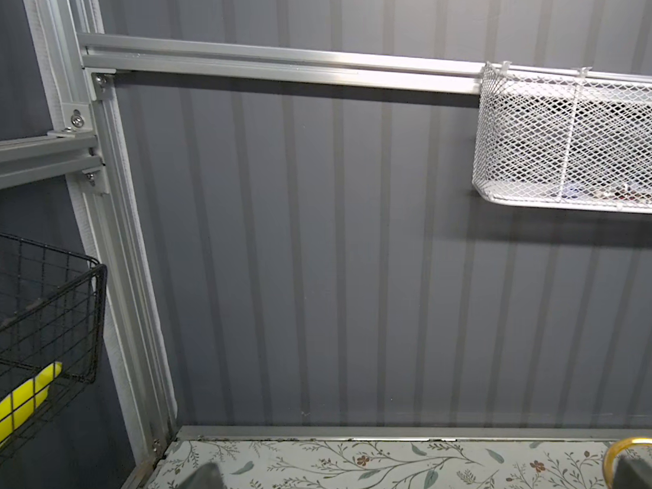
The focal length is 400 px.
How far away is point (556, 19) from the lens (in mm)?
392

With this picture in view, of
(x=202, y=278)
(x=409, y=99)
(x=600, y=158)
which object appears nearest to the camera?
(x=600, y=158)

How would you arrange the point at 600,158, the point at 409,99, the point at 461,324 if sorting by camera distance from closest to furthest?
the point at 600,158 → the point at 409,99 → the point at 461,324

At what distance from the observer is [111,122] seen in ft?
1.69

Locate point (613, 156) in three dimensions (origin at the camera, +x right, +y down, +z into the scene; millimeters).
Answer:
(275, -80, 332)

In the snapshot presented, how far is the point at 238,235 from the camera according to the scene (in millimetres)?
546

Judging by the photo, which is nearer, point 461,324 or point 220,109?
point 220,109

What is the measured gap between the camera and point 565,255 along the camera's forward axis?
0.47 m

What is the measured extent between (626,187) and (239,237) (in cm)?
45.5

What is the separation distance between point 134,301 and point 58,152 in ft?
0.62

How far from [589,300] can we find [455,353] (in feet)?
0.66

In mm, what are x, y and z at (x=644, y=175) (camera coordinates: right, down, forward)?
(321, -67, 343)

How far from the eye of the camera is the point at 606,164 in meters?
0.33

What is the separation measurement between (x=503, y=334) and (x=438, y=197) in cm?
21.4

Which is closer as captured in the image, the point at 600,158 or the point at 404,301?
the point at 600,158

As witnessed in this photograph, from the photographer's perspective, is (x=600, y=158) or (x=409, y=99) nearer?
(x=600, y=158)

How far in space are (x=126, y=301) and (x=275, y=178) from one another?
0.787ft

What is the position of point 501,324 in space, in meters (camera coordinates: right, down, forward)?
(0.248, 0.106, 0.519)

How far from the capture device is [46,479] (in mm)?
490

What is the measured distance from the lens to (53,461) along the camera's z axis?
1.632ft

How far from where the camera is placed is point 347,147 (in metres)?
0.48

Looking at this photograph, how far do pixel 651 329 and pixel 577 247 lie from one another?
0.18 metres

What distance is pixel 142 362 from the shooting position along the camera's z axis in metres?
0.60
